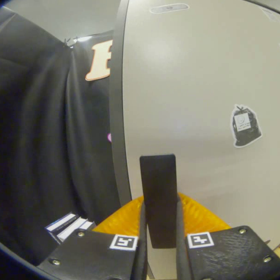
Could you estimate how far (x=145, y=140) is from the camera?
0.162 m

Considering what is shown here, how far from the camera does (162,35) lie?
14.4 centimetres

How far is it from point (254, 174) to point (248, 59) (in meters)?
0.165

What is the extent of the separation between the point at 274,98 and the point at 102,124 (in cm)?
74.8

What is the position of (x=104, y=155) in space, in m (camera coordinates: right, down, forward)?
(-0.188, 0.097, 0.779)

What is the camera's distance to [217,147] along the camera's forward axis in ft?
0.472

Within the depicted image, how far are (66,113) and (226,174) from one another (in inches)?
34.94

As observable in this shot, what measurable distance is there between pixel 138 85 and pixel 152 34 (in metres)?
0.085

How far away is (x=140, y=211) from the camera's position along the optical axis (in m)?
0.108

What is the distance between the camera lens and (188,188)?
0.150 metres

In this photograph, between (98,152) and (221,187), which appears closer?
(221,187)

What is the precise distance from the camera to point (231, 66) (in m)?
0.131

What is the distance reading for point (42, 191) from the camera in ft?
1.936

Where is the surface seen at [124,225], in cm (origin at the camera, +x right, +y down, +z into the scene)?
(-1.3, 6.7, 8.8)

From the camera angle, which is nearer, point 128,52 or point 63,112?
point 128,52

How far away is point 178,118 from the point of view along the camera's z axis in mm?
151

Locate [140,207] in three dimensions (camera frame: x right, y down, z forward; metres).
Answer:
(-0.002, 0.064, 0.115)

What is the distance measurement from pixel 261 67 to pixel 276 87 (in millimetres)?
35

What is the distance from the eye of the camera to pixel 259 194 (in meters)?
0.136

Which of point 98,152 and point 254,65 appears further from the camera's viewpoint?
point 98,152

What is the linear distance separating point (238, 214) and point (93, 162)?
0.750m
